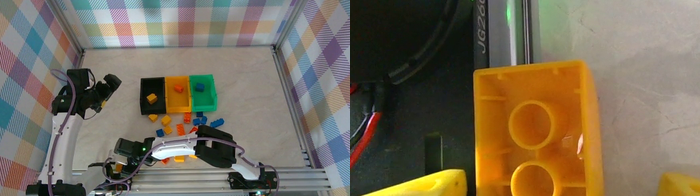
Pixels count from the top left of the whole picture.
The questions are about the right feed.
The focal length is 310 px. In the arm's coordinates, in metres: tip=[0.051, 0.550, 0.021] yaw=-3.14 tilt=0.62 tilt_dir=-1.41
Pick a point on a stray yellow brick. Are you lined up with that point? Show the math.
Stray yellow brick: at (534, 142)
Spot straight below the gripper: (563, 189)
Error right in the image ≈ -0.007 m
Error up in the image ≈ 0.014 m
Image right, in the arm's axes = (cos(yaw), sin(yaw)) = (cos(-3.14), sin(-3.14)) = (-1.000, -0.002)
Image up, in the arm's axes = (-sin(yaw), cos(yaw)) = (0.002, -1.000)
Move = error right × image right + error up × image up = -0.007 × (-1.000, -0.002) + 0.014 × (0.002, -1.000) = (0.007, -0.014) m
New position = tip + move = (0.051, 0.550) + (0.007, -0.014) = (0.058, 0.536) m
Length of the move = √(0.007² + (-0.014)²) = 0.016 m
Lined up (within 0.02 m)? 0.016 < 0.02, so yes
